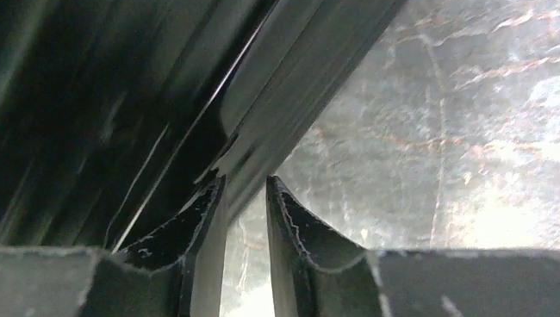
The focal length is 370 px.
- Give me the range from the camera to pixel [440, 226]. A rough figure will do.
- 192 millimeters.
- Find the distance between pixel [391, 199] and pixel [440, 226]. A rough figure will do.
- 26 millimeters.
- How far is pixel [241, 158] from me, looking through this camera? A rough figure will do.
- 177 millimeters.
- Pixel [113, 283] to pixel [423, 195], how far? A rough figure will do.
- 183 millimeters.
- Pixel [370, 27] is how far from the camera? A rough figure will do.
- 189 millimeters.
